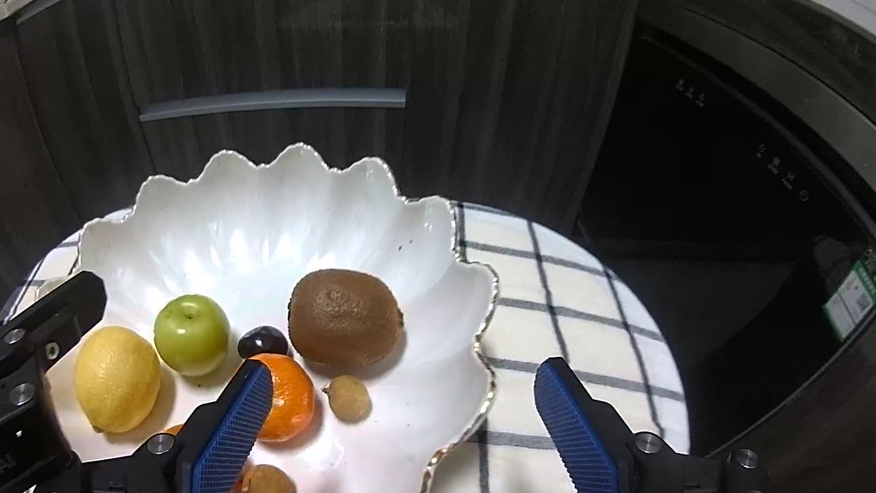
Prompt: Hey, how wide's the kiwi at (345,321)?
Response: Looks like 6.4 cm.

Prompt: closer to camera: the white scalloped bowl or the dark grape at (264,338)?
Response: The dark grape is the nearer one.

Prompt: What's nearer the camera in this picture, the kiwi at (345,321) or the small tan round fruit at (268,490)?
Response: It looks like the small tan round fruit is nearer.

